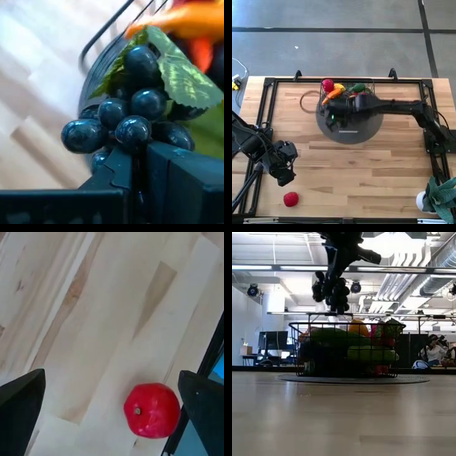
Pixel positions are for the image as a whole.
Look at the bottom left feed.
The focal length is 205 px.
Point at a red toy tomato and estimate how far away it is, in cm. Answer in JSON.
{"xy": [151, 411], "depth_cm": 22.8}
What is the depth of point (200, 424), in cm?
9.0
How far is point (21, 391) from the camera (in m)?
0.078
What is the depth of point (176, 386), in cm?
30.9
